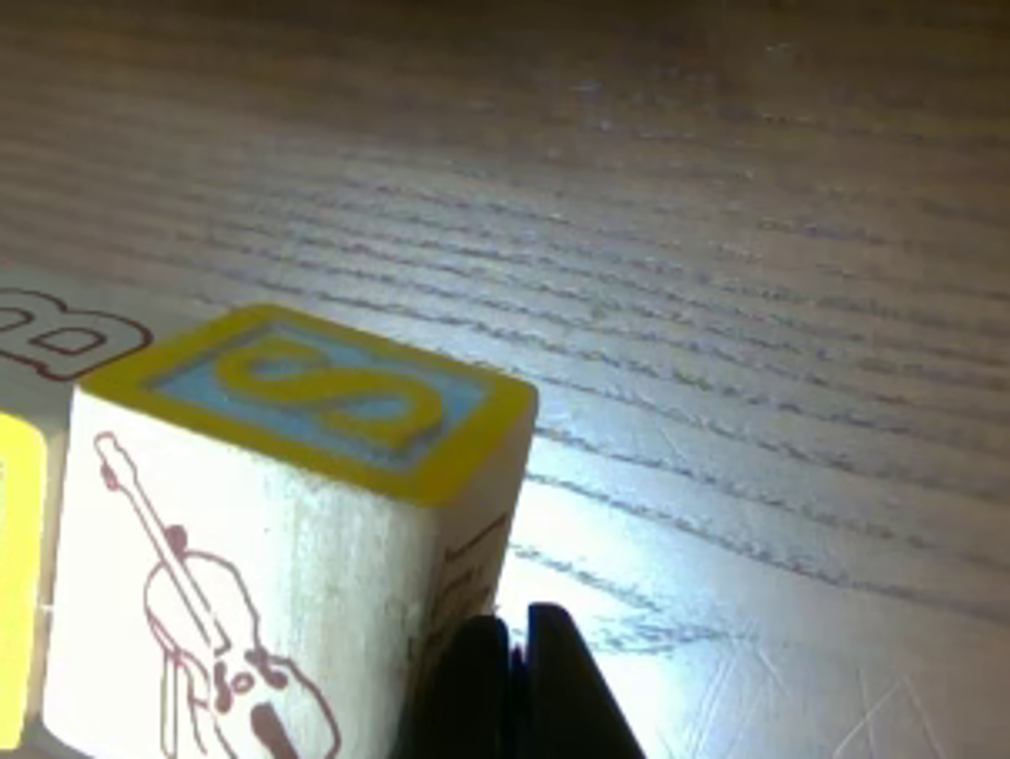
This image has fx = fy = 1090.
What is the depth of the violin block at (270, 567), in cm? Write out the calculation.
Real size ≈ 3.2 cm
Opposite edges: (64, 504), (457, 625)
Size in pixels = √((457 − 64)² + (625 − 504)²) = 411 px
Distance = focal length × real size / size in pixels = 1090 × 3.2 / 411 = 8.5 cm
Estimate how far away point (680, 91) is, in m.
0.167
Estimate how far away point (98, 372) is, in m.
0.087
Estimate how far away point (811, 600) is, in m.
0.181
